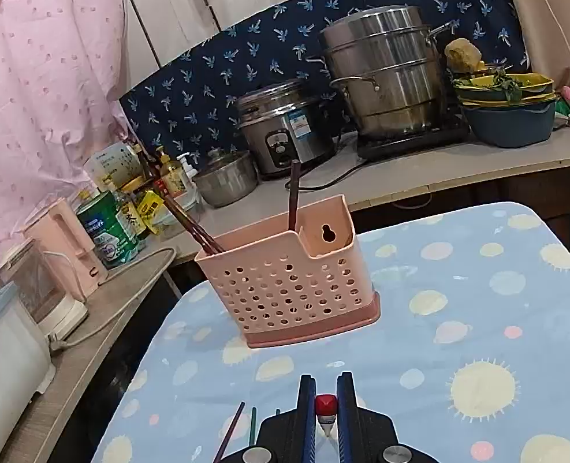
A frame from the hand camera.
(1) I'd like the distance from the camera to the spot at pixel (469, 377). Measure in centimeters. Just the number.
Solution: 28.0
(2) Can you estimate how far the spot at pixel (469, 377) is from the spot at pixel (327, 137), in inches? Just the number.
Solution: 33.1
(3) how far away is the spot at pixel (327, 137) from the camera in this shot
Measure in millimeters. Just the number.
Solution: 1015
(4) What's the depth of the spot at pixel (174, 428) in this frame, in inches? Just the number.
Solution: 15.1
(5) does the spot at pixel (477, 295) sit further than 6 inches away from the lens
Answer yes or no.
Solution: Yes
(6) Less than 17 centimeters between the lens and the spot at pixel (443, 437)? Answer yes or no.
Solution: No
